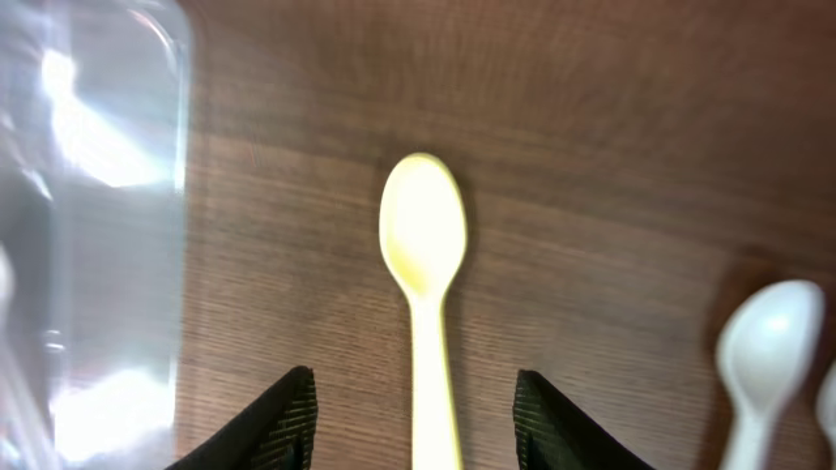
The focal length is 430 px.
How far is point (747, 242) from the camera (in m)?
0.17
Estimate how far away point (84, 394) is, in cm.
18.7
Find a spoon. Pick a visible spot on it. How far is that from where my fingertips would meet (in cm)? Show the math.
Where the fingertips would meet: at (413, 388), depth: about 9.5 cm
Spoon: at (771, 332), depth: about 16.3 cm
Forward = object depth - fingertip depth = 16.3 - 9.5 = 6.8 cm
Right of the fingertips: about 13.9 cm
Down from the fingertips: about 0.4 cm
Distance = sqrt(forward^2 + right^2 + down^2) = sqrt(6.8^2 + 13.9^2 + 0.4^2) = 15.5 cm
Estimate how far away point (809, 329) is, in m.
0.16
